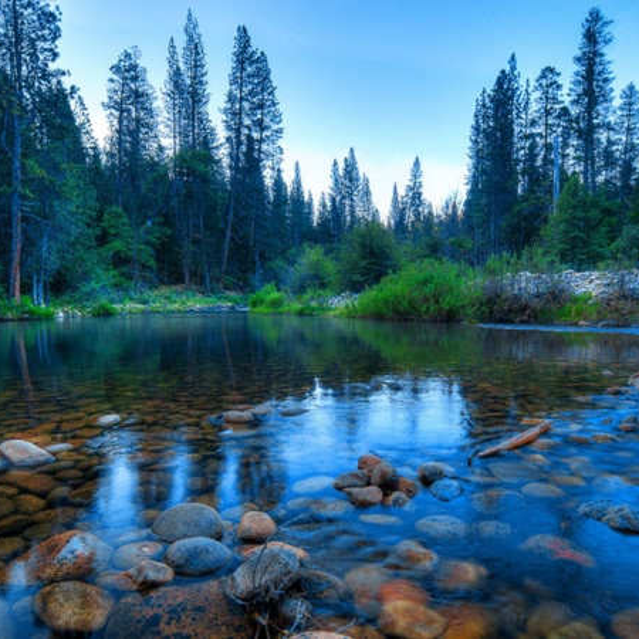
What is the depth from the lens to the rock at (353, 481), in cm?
259.4
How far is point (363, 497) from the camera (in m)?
2.406
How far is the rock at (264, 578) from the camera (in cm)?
162.9
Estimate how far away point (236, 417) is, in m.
3.978
